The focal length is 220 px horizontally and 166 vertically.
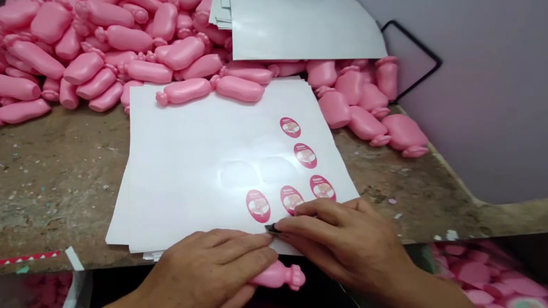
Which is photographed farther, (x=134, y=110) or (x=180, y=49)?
(x=180, y=49)

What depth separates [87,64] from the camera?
10.67 inches

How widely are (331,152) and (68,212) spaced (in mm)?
350

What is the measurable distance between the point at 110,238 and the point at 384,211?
0.319m

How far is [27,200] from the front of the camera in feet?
0.642

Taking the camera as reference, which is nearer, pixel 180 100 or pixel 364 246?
pixel 364 246

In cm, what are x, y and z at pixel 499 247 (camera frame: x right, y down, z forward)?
(48.5, 28.6, 64.2)

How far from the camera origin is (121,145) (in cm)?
27.6

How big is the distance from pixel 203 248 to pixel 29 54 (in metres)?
0.428

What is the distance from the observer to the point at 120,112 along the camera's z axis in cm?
31.1

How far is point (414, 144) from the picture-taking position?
362 millimetres

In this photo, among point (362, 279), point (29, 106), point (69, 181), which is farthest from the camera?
point (29, 106)

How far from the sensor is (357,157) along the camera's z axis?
13.79 inches

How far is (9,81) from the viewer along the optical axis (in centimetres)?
24.7

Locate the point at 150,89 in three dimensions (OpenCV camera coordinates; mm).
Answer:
(-196, -139, 321)

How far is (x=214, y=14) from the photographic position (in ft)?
1.125

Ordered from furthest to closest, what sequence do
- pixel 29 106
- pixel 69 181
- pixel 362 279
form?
pixel 29 106 > pixel 69 181 > pixel 362 279

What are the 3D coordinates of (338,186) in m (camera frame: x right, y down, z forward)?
(0.070, 0.052, 0.286)

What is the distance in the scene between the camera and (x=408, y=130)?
377mm

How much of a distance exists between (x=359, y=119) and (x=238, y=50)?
0.737 ft

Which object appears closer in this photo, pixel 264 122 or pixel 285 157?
pixel 285 157

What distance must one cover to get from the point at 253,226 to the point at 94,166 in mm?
238

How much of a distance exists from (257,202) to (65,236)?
0.760 ft
